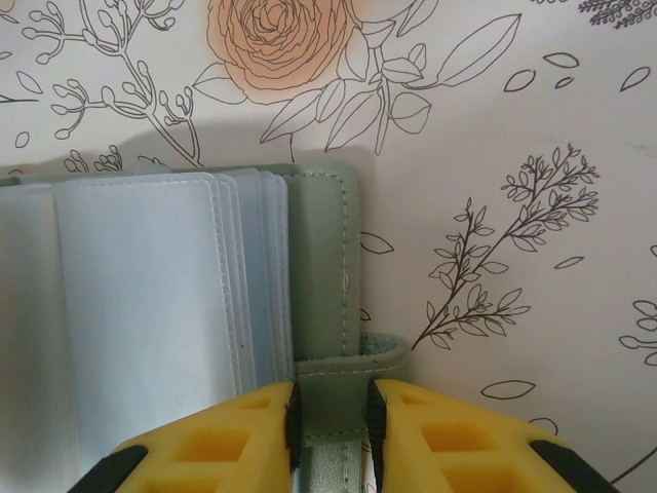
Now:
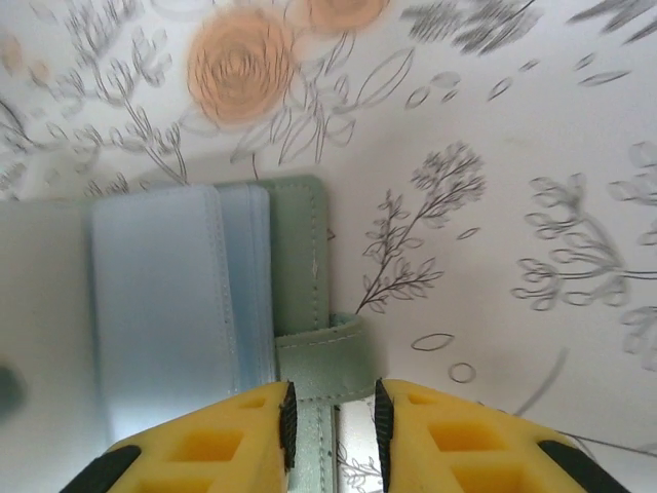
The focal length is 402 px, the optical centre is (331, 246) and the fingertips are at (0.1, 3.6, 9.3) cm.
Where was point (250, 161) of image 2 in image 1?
[287, 143]
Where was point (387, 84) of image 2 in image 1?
[481, 59]
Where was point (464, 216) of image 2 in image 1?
[566, 240]
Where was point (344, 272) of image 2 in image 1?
[402, 295]
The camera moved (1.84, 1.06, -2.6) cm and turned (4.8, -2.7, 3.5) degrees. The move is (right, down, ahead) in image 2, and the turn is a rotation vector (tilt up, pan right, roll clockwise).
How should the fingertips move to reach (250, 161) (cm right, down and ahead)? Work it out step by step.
Match in image 1: (287, 143)
Lens distortion: small
With the camera's turn undone = (287, 143) rotated by (-4.8, 2.7, -3.5) degrees = (302, 181)
Disparity in x = 302 - 250 = 52 px
Pixels from centre = 302 - 331 = -29 px
Depth = (focal length · move right - pixels from centre · move ahead) / disparity = (402 · 1.84 - (-29) · (-2.6)) / 52 = (739.68 - 75.4) / 52 = 664.28 / 52 = 12.8 cm
Right of the camera = (x - centre x) · depth / focal length = (250 - 331) · 12.8 / 402 = -2.6 cm
Down from the camera = (y - centre y) · depth / focal length = (161 - 246) · 12.8 / 402 = -2.7 cm
From the fingertips = (right, down, depth) - fingertips = (-2.6, -2.7, 12.8) - (0.1, 3.6, 9.3) = (-2.7, -6.3, 3.5) cm
If I closed now, would that point be between the fingertips? no
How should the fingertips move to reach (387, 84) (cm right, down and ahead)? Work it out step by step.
Match in image 1: (481, 59)
Lens distortion: small
With the camera's turn undone = (481, 59) rotated by (-4.8, 2.7, -3.5) degrees = (487, 87)
Disparity in x = 487 - 387 = 100 px
Pixels from centre = 487 - 331 = 156 px
Depth = (focal length · move right - pixels from centre · move ahead) / disparity = (402 · 1.84 - 156 · (-2.6)) / 100 = (739.68 - (-405.6)) / 100 = 1145.28 / 100 = 11.5 cm
Right of the camera = (x - centre x) · depth / focal length = (387 - 331) · 11.5 / 402 = 1.6 cm
Down from the camera = (y - centre y) · depth / focal length = (84 - 246) · 11.5 / 402 = -4.6 cm
From the fingertips = (right, down, depth) - fingertips = (1.6, -4.6, 11.5) - (0.1, 3.6, 9.3) = (1.5, -8.2, 2.2) cm
If I closed now, would that point be between the fingertips? no
